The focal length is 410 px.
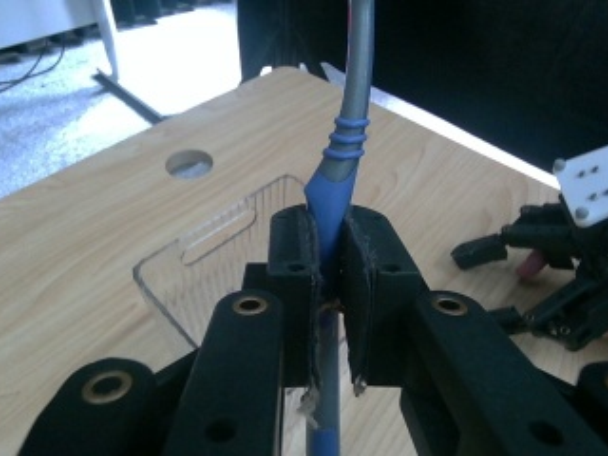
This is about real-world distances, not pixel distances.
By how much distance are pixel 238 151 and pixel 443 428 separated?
1.361ft

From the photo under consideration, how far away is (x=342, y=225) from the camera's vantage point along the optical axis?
0.102 metres

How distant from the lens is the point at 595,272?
272mm

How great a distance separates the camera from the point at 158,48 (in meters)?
1.905

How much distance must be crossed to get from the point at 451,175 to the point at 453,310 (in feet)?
1.339

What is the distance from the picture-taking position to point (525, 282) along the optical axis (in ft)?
1.180

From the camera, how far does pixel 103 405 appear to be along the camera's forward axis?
52 mm

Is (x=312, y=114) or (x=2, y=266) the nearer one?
(x=2, y=266)

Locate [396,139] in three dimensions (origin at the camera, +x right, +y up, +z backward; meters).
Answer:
(0.108, 0.104, -0.492)

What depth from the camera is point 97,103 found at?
151.2cm

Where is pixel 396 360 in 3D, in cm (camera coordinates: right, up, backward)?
(1.8, -2.6, -8.2)

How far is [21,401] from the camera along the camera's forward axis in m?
0.256

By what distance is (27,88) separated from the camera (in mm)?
1546

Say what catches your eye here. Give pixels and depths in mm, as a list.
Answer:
- box (202, 257): 233 mm
- toothbrush (335, 194): 98 mm

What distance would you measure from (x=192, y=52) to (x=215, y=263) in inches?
75.41

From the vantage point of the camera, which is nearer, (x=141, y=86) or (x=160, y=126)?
(x=160, y=126)

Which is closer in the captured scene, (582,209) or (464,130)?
(582,209)

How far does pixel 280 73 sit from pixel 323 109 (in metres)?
0.109
